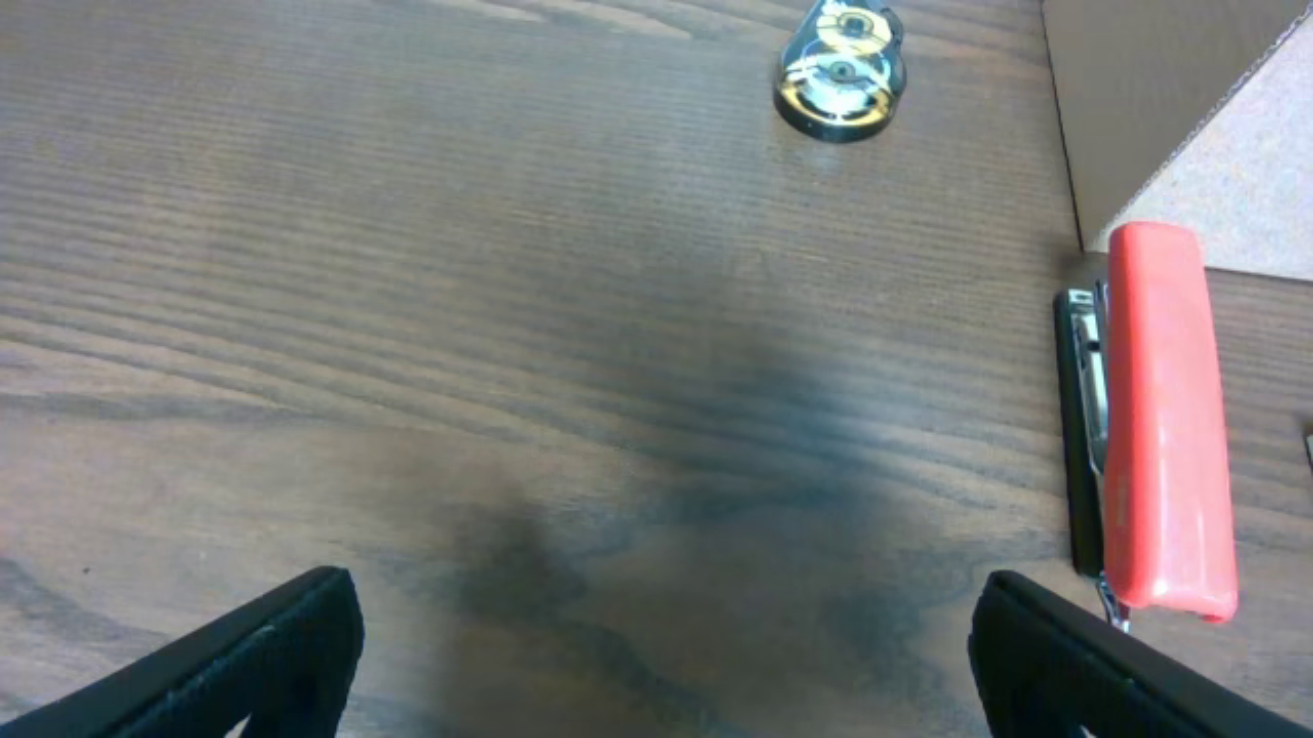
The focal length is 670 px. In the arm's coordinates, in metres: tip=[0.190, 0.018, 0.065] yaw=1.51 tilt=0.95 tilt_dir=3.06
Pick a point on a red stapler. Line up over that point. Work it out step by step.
Red stapler: pixel (1137, 345)
Where the gripper would land: (648, 655)
Gap right in the picture ≈ 0.120 m
Gap up in the picture ≈ 0.068 m
Picture right, in the arm's axes = (cos(yaw), sin(yaw)) = (cos(1.51), sin(1.51)) = (0.061, 0.998)
Picture up, in the arm's axes = (-sin(yaw), cos(yaw)) = (-0.998, 0.061)
Move = gap right × picture right + gap up × picture up = 0.120 × (0.061, 0.998) + 0.068 × (-0.998, 0.061) = (-0.061, 0.124) m
New position = tip + move = (0.190, 0.018) + (-0.061, 0.124) = (0.129, 0.142) m
Distance to move = √((-0.061)² + 0.124²) = 0.138 m
Lined up before the move (within 0.02 m)? 0.138 ≥ 0.02, so no
